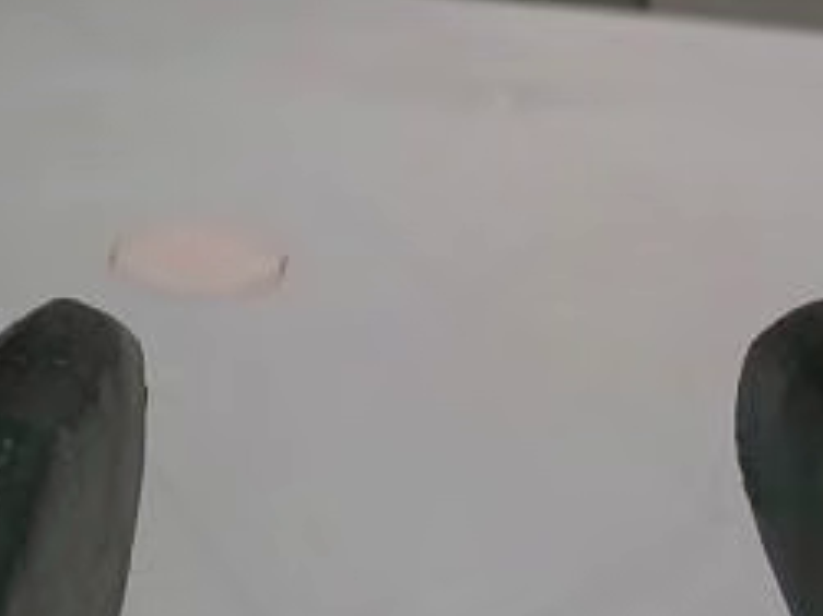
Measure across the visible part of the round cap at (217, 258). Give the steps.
Actual size: about 4.8 cm
Opposite edges: (113, 251), (286, 264)
Size in the image = sqrt((286 - 113)^2 + (264 - 251)^2) = 173 px
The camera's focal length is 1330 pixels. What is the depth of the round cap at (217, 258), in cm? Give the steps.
Distance = focal length * actual size / size in the image = 1330 * 4.8 / 173 = 36.9 cm
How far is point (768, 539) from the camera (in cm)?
10.3
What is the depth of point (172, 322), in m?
0.332
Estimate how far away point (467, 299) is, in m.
0.360
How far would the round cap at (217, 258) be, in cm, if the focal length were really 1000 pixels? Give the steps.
Distance = focal length * actual size / size in the image = 1000 * 4.8 / 173 = 27.7 cm
